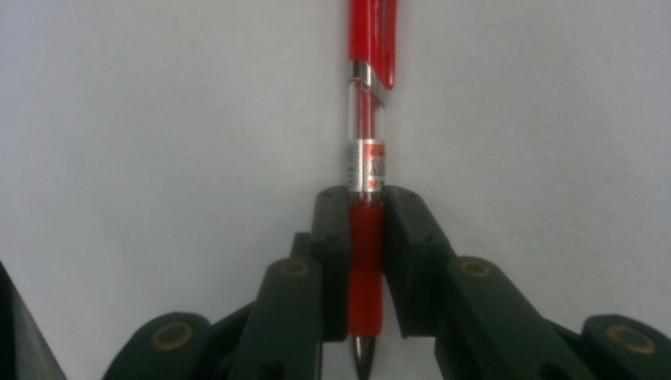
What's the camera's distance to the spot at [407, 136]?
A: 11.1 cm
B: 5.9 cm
A
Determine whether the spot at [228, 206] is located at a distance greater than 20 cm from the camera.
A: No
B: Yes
A
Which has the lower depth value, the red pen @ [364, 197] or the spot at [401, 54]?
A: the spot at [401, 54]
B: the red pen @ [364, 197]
B
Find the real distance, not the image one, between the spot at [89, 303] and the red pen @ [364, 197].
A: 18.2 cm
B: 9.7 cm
B
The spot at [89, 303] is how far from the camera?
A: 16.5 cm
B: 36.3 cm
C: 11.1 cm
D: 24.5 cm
C
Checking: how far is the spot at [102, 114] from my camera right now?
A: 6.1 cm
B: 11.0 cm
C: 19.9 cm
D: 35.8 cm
B
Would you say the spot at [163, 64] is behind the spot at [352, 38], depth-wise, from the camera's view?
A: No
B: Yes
B
